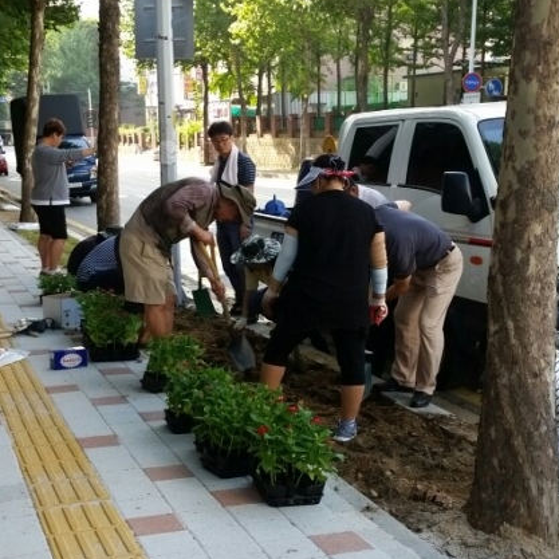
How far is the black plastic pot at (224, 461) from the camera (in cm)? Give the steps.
Opposite edges: (199, 459), (251, 468)
Actual size ≈ 27.2 cm
Size in pixels = sqrt((251 - 199)^2 + (468 - 459)^2) = 53 px
Focal length ≈ 1010 px
Depth = focal length * actual size / size in pixels = 1010 * 27.2 / 53 = 518.3 cm
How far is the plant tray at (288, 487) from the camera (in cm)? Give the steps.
Opposite edges: (253, 483), (325, 486)
Actual size ≈ 34.4 cm
Size in pixels = sqrt((325 - 253)^2 + (486 - 483)^2) = 72 px
Depth = focal length * actual size / size in pixels = 1010 * 34.4 / 72 = 482.6 cm
